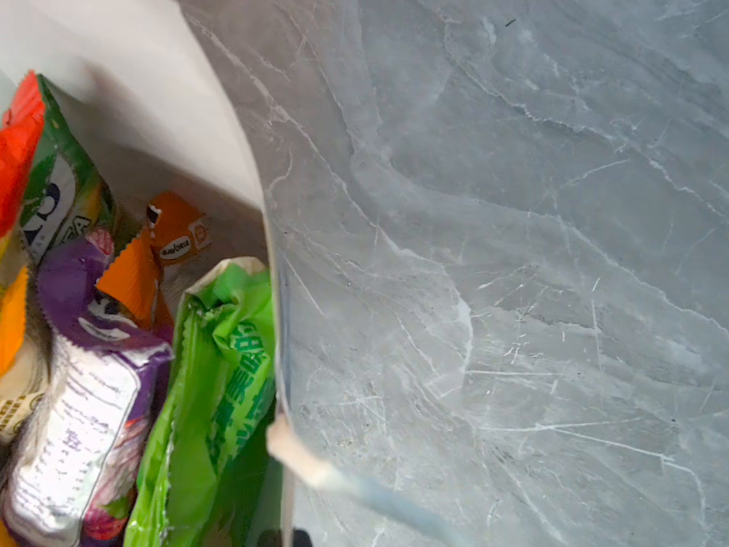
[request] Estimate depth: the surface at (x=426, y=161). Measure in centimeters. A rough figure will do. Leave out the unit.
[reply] 38
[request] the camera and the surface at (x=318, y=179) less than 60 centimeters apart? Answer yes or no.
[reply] yes
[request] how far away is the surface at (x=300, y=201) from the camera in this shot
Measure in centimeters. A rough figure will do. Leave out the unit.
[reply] 35
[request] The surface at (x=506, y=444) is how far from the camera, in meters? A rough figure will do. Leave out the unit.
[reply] 0.34
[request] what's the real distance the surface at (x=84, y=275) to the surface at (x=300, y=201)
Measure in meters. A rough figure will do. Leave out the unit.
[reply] 0.24
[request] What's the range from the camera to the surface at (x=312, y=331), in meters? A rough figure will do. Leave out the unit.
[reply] 0.33
